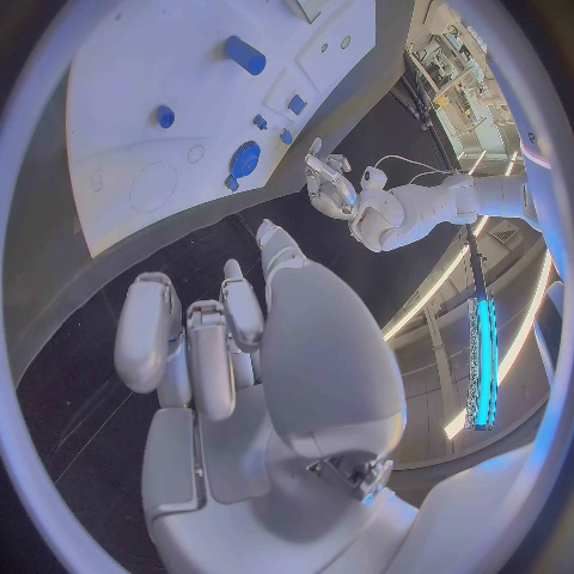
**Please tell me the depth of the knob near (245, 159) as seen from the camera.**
23.4 cm

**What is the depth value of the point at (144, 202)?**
14.6 cm

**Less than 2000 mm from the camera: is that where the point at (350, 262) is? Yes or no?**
yes

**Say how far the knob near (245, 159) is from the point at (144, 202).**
16.5 cm

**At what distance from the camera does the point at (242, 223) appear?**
104.6 cm

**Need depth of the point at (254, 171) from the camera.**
31.7 cm

